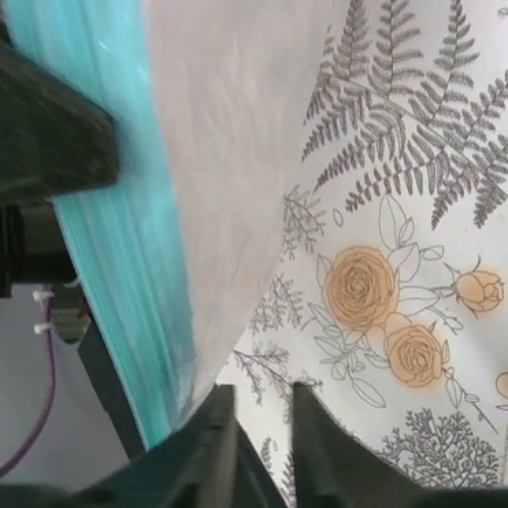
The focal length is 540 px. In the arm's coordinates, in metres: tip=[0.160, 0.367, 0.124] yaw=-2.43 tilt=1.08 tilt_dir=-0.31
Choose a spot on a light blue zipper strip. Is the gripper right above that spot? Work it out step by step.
Light blue zipper strip: at (85, 37)
Spot straight below the gripper: (442, 371)
Error right in the image ≈ 0.027 m, ignoring height (the point only appears left of the landing spot because of the viewpoint)
Error up in the image ≈ 0.065 m
Image right, in the arm's axes = (cos(yaw), sin(yaw)) = (cos(-2.43), sin(-2.43)) = (-0.757, -0.653)
Image up, in the arm's axes = (-sin(yaw), cos(yaw)) = (0.653, -0.757)
Move = error right * image right + error up * image up = 0.027 * (-0.757, -0.653) + 0.065 * (0.653, -0.757) = (0.022, -0.067) m
Goal = tip + move = (0.160, 0.367) + (0.022, -0.067) = (0.182, 0.300) m
Distance to move = sqrt(0.022^2 + (-0.067)^2) = 0.071 m
Lined up (within 0.02 m)? 0.071 >= 0.02, so no
